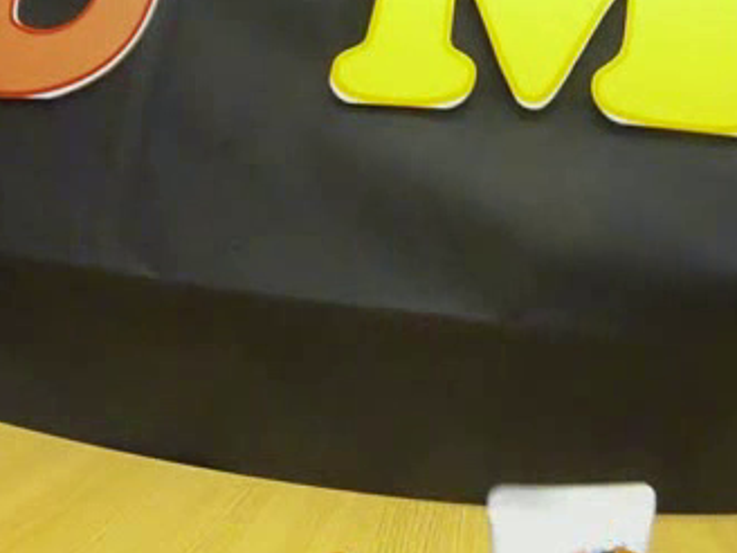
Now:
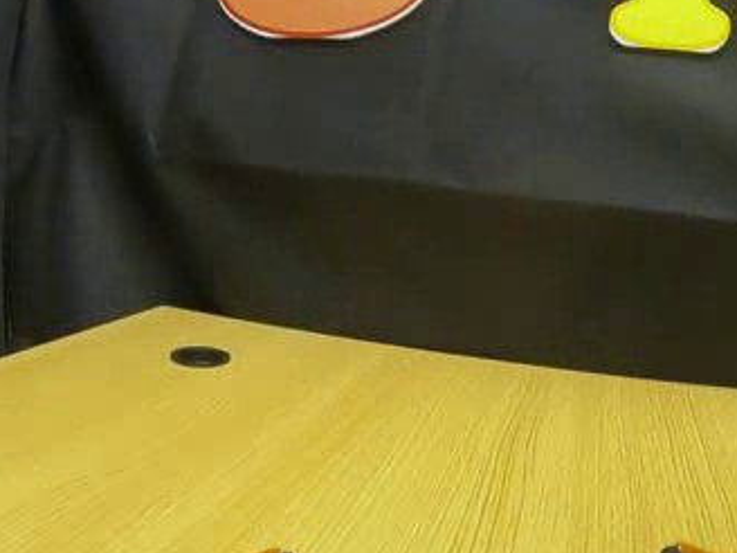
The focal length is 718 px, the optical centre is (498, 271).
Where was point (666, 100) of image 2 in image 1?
[393, 168]
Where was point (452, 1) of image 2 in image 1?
[160, 51]
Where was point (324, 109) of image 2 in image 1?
[20, 178]
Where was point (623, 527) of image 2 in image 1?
out of view
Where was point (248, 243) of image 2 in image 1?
out of view
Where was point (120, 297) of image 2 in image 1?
out of view
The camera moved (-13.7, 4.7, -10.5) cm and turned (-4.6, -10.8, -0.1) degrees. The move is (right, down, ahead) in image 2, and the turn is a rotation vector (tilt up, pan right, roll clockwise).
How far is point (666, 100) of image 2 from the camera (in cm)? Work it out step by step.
In image 1: (393, 168)
Lens distortion: too large to triangulate
Estimated depth ≈ 63.0 cm
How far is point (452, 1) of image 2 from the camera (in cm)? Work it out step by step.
In image 1: (160, 51)
Lens distortion: too large to triangulate
Estimated depth ≈ 65.4 cm
